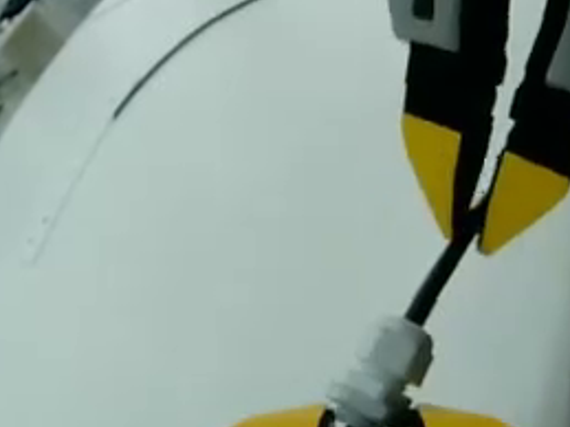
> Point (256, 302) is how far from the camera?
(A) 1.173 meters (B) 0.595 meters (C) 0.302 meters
(C)
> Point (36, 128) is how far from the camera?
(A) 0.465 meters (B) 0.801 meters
(B)
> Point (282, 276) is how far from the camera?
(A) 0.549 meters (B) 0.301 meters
(B)
